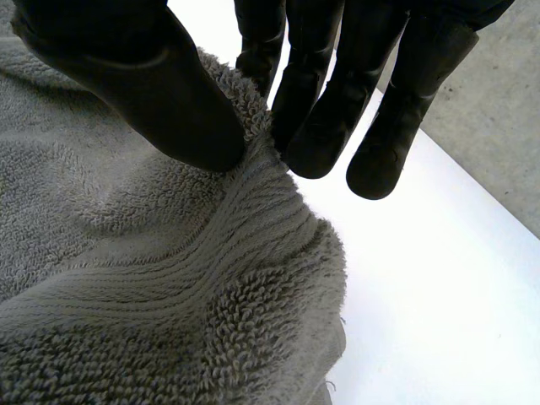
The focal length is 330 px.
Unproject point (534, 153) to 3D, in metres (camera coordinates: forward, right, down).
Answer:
(0.513, 0.417, -0.071)

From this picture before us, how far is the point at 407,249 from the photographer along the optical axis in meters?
0.43

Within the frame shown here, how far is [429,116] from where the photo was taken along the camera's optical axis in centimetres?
59.2

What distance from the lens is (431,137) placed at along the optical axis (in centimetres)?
59.9

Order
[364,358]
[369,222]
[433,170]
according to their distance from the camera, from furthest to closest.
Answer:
1. [433,170]
2. [369,222]
3. [364,358]

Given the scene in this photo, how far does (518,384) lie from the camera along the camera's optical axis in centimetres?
37.1

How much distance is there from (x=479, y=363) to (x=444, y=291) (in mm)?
83

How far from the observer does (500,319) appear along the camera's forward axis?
0.42 meters

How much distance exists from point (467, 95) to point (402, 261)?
32.4 cm

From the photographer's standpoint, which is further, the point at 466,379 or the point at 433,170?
the point at 433,170

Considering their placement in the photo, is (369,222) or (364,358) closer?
(364,358)

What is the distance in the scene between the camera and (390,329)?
0.36m

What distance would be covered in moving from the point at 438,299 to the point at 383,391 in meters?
0.14

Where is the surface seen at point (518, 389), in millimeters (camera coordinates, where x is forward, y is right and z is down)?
(368, 280, 211)

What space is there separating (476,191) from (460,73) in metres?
0.20

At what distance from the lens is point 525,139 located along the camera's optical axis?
51.5cm

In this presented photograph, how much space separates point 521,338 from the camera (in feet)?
1.35

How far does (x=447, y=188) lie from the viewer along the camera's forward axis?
52.8cm

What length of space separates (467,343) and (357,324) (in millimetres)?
146

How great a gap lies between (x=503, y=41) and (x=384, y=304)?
0.44 meters

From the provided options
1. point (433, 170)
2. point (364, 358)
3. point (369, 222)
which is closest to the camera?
point (364, 358)

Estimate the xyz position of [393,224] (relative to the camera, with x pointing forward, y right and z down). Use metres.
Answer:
(0.443, 0.169, 0.034)

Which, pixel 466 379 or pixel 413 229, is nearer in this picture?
pixel 466 379
